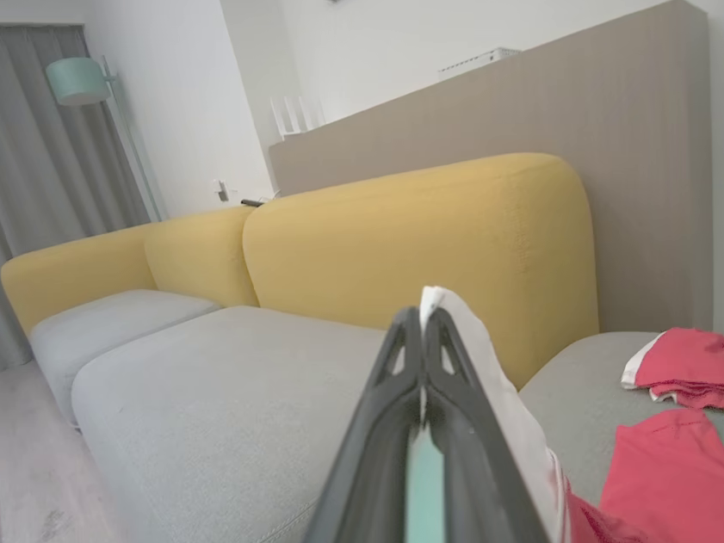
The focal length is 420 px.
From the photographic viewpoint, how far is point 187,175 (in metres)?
2.48

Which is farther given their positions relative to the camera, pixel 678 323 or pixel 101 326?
pixel 101 326

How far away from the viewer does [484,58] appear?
101.1 centimetres

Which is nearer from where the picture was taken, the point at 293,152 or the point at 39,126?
the point at 293,152

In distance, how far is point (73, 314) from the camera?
2004mm

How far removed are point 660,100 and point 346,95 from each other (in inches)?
48.60

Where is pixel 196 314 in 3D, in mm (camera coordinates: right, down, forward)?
(-585, 156, 1583)

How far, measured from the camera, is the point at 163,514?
55.9cm

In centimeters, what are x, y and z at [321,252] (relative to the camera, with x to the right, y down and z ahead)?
(-10.5, -5.0, 115.2)

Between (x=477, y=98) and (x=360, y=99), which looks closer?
(x=477, y=98)

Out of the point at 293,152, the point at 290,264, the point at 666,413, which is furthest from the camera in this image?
the point at 293,152

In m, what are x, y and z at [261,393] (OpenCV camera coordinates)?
(-0.172, 0.213, 0.747)

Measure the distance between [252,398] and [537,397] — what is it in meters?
0.47

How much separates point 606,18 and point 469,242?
0.72 metres

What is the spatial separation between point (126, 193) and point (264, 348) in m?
2.77

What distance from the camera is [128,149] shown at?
10.239ft

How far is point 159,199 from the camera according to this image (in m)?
2.99

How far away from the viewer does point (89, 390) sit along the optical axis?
3.571 feet

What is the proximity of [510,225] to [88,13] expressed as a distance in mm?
3320

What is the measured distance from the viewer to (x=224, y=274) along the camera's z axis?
166.3 centimetres

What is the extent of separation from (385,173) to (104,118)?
8.814ft

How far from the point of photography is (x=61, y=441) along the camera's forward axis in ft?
5.26

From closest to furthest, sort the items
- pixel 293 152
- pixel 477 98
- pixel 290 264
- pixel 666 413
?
pixel 666 413 → pixel 477 98 → pixel 290 264 → pixel 293 152
